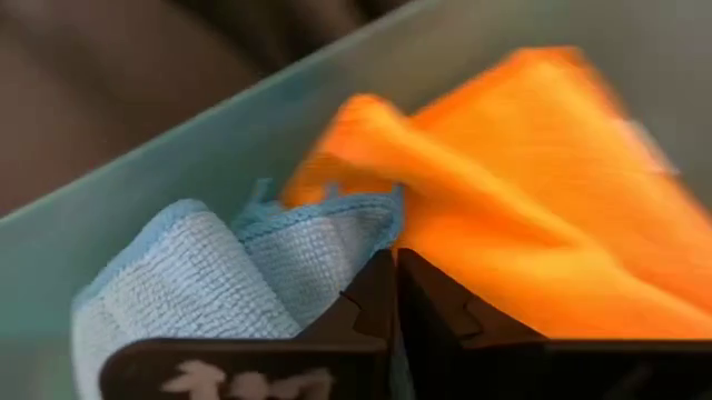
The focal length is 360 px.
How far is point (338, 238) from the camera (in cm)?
10.7
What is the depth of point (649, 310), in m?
0.103
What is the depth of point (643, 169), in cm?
10.8
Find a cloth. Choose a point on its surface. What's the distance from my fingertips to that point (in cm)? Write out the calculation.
Where the fingertips would meet: pixel (393, 263), depth ≈ 10.9 cm
Cloth: pixel (196, 283), depth ≈ 9.2 cm
Ahead = object depth − fingertip depth = 9.2 − 10.9 = -1.7 cm
Right of the fingertips ≈ -5.2 cm
Down from the fingertips ≈ 0.3 cm
Total distance = √(ahead² + right² + down²) = √((-1.7)² + (-5.2)² + 0.3²) = 5.5 cm
